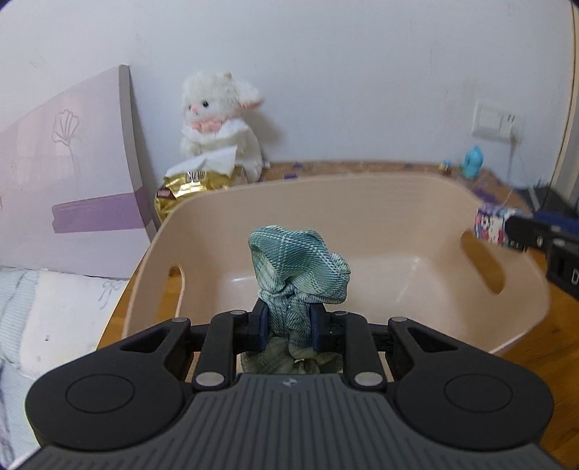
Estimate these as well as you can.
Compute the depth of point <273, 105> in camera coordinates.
499 mm from the camera.
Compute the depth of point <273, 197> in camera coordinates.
261 mm from the camera.
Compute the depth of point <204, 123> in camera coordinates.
417 mm from the camera.
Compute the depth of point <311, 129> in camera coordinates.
529 mm from the camera.
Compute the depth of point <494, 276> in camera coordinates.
196 mm from the camera.
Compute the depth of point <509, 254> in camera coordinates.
173 mm from the camera.
